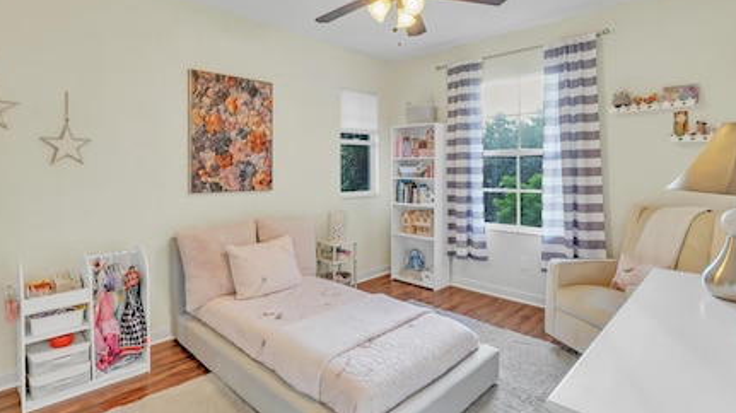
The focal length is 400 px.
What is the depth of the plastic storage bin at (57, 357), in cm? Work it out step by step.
Opposite edges: (26, 361), (89, 347)
True size ≈ 35.9 cm
Size in pixels = √((89 - 26)² + (361 - 347)²) = 65 px
Depth = focal length × true size / size in pixels = 400 × 35.9 / 65 = 220.9 cm
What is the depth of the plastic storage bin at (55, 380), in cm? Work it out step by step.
Opposite edges: (27, 389), (90, 371)
True size ≈ 36.2 cm
Size in pixels = √((90 - 27)² + (389 - 371)²) = 66 px
Depth = focal length × true size / size in pixels = 400 × 36.2 / 66 = 219.4 cm
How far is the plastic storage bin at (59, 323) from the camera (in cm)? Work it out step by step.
Opposite edges: (25, 329), (85, 317)
True size ≈ 33.5 cm
Size in pixels = √((85 - 25)² + (329 - 317)²) = 61 px
Depth = focal length × true size / size in pixels = 400 × 33.5 / 61 = 219.7 cm
